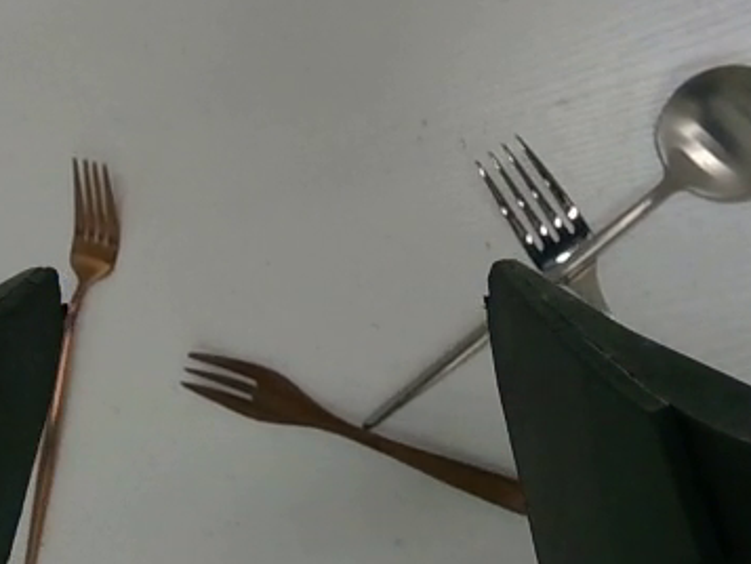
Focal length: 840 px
<question>Is the copper fork at <95, 247> beyond where the jaws end up after a 0.07 metres advance along their pointing direction?</question>
<answer>Yes.</answer>
<question>What is the Euclidean distance from the gripper fingertips to the silver fork at <543, 219> in m? Digits only.</question>
<answer>0.215</answer>
<question>Compute the lateral displacement of the silver spoon at <731, 127> from the center of the fingertips. Answer in m. Digits only. Count right as positive.</question>
<answer>0.161</answer>
<question>how far do I still have to push forward to be even with the silver spoon at <731, 127>
Answer in m. Digits only.</question>
<answer>0.123</answer>
<question>The gripper must shift which way to line up with the copper fork at <95, 247>, left or right?</question>
<answer>left</answer>
